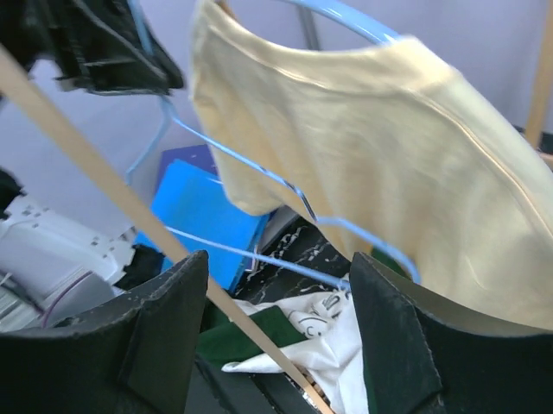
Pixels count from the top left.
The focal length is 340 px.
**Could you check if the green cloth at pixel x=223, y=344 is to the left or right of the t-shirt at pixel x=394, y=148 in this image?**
Left

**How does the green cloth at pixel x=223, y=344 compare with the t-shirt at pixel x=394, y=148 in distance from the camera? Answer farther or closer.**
Farther

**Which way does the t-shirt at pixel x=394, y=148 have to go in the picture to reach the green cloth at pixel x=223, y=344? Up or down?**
Down

